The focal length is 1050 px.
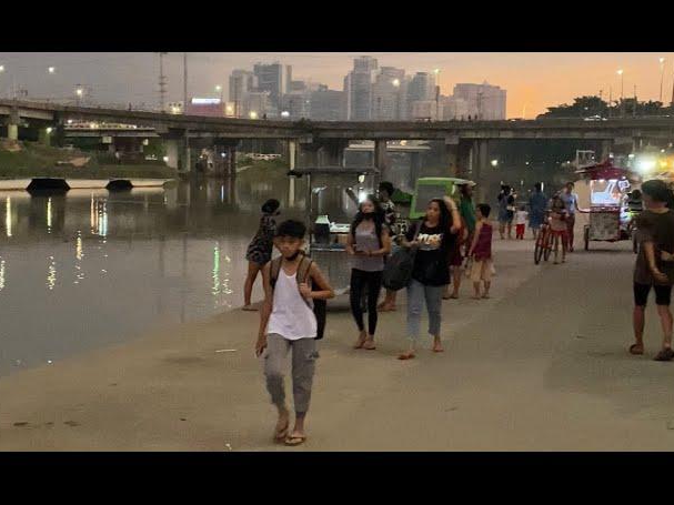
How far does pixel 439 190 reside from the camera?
71.7 feet

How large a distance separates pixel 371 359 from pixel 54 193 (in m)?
64.8

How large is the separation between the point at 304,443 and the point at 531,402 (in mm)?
2166

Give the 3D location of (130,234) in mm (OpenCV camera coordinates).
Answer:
(-6725, -578, 34173)

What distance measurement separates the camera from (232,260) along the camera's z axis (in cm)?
2528

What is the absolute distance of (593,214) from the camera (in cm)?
2255

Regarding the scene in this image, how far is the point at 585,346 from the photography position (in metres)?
11.2

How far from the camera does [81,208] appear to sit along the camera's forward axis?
52974 millimetres

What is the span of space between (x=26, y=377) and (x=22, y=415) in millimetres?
2011

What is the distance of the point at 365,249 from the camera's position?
10.9 metres

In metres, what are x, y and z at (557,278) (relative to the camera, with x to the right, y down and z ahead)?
(3.74, 0.43, 17.82)

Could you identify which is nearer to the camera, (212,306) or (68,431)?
(68,431)

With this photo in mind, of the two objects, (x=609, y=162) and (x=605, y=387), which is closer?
(x=605, y=387)

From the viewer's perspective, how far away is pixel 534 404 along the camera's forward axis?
8363 mm

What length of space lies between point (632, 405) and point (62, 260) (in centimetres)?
1889

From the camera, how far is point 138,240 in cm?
3183

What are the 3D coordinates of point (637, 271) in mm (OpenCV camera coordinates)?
(2845, 178, 9957)

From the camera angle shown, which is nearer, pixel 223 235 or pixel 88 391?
pixel 88 391

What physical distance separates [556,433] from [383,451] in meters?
1.34

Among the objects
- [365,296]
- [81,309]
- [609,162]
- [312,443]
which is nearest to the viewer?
[312,443]

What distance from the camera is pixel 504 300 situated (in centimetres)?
1513

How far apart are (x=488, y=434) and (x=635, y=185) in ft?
110

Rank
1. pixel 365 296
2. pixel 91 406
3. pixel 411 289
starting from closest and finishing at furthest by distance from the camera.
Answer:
pixel 91 406, pixel 411 289, pixel 365 296
